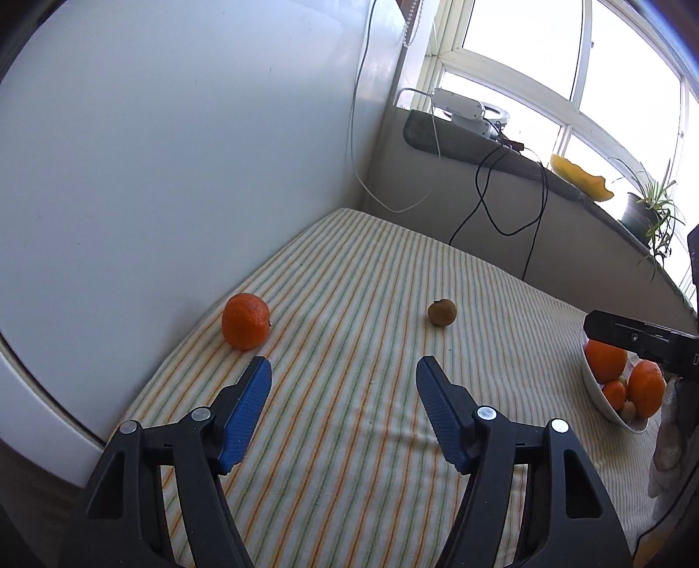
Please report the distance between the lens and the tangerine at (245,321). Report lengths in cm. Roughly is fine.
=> Roughly 16 cm.
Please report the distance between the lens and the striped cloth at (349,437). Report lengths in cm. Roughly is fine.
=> Roughly 14 cm.
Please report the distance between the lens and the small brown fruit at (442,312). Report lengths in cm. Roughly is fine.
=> Roughly 23 cm.
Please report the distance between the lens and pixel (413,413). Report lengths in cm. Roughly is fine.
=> Roughly 16 cm.
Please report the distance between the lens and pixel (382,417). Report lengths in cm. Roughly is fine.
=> Roughly 16 cm.
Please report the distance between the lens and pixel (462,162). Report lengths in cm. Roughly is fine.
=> Roughly 46 cm.
